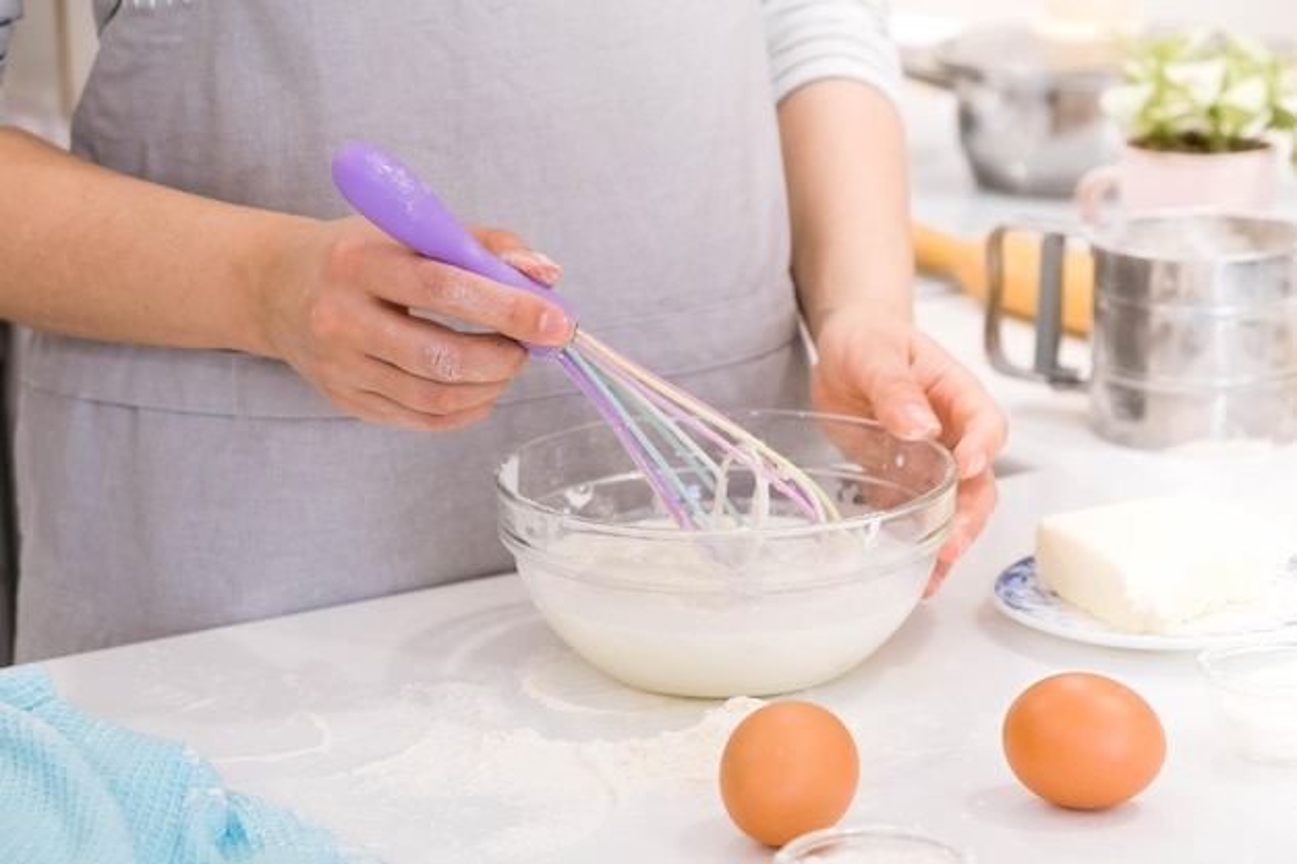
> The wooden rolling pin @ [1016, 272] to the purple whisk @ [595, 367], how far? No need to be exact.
2 ft
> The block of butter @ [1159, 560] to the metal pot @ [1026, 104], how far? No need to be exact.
2 ft
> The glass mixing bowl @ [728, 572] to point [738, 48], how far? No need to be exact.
1 ft
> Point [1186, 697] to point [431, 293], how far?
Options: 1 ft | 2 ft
1 ft
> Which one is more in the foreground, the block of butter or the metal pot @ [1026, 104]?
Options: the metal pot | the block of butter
the block of butter
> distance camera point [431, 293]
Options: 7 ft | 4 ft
4 ft
